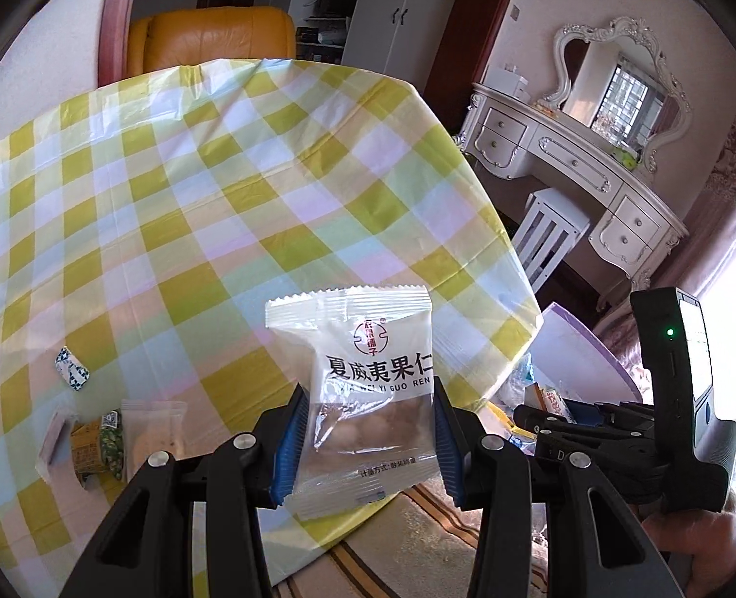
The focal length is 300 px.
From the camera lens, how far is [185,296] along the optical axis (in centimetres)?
23.0

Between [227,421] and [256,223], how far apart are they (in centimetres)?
21.6

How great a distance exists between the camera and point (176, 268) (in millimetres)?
246

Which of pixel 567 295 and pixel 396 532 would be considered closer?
pixel 396 532

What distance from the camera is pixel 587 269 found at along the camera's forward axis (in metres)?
1.464

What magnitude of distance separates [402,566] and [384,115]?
44.0 centimetres

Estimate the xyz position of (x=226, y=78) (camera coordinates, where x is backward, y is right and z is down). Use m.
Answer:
(-0.383, -0.253, -0.398)

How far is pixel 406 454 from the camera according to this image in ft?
0.318

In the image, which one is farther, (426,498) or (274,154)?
(274,154)

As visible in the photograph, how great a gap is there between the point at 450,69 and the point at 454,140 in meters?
0.420

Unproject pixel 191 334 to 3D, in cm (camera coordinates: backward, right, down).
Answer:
(-20.8, -14.1, 2.7)

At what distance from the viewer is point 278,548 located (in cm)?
12.6

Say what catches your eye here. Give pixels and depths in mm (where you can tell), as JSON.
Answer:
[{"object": "pale pink strip", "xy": [51, 437]}, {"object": "clear biscuit packet", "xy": [151, 428]}, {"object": "clear-and-white nut packet", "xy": [365, 396]}, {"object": "small blue-and-white candy", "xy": [71, 370]}, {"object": "table", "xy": [224, 193], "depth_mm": 326}, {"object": "green-and-yellow packet", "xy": [97, 442]}]

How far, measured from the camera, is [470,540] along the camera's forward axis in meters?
0.130

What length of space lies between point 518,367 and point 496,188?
166.8 cm

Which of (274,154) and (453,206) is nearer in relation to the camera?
(453,206)

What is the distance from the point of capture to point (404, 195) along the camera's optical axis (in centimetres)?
34.2

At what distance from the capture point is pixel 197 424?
165 millimetres
